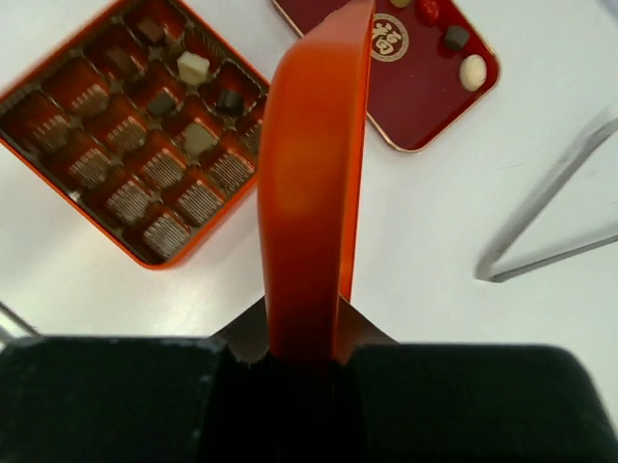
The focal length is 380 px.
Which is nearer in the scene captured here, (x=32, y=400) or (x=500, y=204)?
(x=32, y=400)

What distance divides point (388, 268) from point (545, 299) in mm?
184

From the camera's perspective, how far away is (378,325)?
1.233ft

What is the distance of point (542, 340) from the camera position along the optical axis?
0.406 metres

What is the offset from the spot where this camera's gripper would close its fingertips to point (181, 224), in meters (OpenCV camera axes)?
(-0.115, -0.024, 0.194)

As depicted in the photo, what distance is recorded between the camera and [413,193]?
0.395m

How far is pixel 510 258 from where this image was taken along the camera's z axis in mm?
407

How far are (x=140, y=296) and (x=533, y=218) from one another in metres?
0.416

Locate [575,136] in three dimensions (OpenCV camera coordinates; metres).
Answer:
(0.311, -0.111, 0.438)

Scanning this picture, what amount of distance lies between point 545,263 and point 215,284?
353 mm

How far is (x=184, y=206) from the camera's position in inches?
13.58

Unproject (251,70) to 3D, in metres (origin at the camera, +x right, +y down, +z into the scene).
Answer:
(-0.051, -0.138, 0.324)

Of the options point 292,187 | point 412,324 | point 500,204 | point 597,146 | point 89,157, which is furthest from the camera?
point 597,146

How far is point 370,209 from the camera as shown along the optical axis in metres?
0.385

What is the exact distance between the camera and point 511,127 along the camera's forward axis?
0.423 meters

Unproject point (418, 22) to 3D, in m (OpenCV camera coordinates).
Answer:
(0.119, -0.230, 0.413)

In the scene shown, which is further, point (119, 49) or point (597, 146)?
point (597, 146)

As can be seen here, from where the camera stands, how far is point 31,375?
1.27 inches

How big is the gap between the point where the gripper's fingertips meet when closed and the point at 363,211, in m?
0.244

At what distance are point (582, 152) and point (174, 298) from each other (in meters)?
0.478

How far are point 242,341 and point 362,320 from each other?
3.1 centimetres

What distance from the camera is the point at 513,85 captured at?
1.408 feet

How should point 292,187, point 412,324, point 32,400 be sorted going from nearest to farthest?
point 32,400, point 292,187, point 412,324

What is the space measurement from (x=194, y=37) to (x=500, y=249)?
370mm

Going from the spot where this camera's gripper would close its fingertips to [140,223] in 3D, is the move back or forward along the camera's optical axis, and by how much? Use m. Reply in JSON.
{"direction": "forward", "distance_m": 0.182}

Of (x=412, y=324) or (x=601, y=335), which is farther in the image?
(x=601, y=335)

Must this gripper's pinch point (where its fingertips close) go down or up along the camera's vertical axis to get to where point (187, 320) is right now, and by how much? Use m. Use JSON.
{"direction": "down", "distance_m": 0.064}
